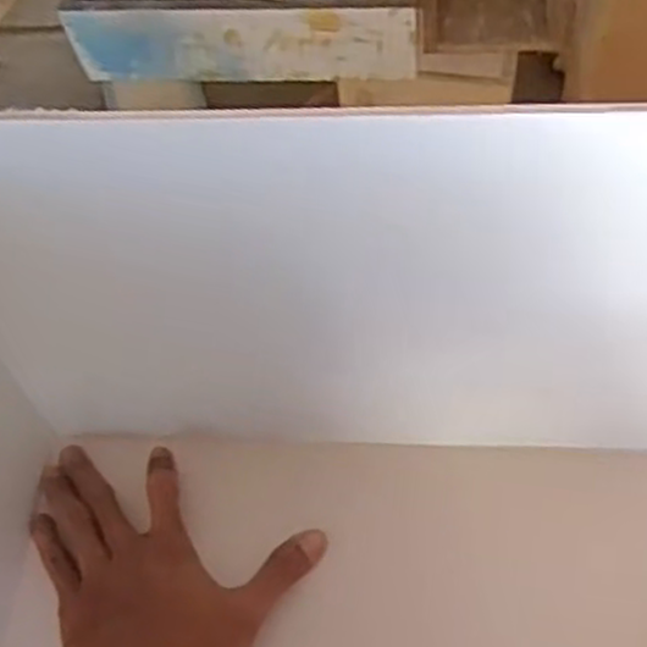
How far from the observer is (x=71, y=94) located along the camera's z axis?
82.89 inches

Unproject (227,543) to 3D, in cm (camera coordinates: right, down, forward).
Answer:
(-6.1, 14.3, 59.9)

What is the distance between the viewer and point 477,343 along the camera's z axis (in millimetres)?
587

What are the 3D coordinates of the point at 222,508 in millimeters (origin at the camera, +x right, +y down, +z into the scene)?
(-64, 120, 602)

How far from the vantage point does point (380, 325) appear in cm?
58.9

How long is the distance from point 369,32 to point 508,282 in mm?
729

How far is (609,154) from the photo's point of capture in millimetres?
545

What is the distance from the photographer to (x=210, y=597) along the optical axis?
1.701 feet

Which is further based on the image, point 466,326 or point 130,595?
point 466,326

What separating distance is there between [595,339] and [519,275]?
0.06 m

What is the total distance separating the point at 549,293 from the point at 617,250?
1.85 inches

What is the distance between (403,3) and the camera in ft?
3.92

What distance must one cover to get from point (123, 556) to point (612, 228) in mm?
344

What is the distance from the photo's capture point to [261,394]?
592mm

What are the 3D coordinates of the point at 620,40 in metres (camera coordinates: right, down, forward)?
(0.383, -0.360, 1.226)

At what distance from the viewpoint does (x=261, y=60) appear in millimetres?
1263

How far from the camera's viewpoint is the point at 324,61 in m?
1.26

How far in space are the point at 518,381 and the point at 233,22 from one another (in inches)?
31.44

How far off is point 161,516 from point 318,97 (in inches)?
53.91
